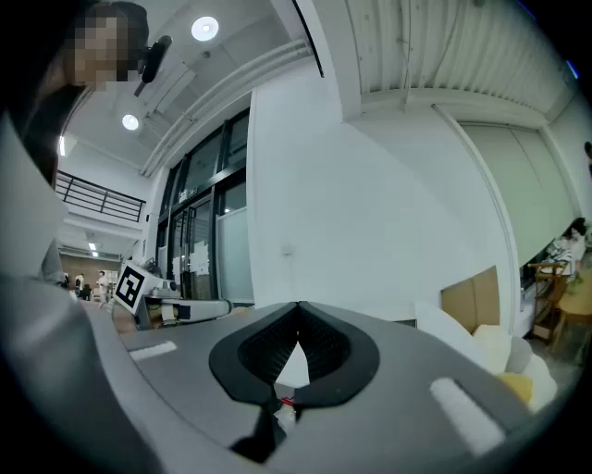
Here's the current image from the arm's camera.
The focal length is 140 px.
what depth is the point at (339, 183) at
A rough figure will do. 1.06 m
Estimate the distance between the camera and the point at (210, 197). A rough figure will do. 2.01 m
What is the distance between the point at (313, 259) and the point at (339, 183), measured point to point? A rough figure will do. 0.64 m
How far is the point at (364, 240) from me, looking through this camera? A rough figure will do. 0.93 m
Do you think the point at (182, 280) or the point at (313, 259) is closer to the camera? the point at (313, 259)
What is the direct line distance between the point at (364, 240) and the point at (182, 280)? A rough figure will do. 2.66 m
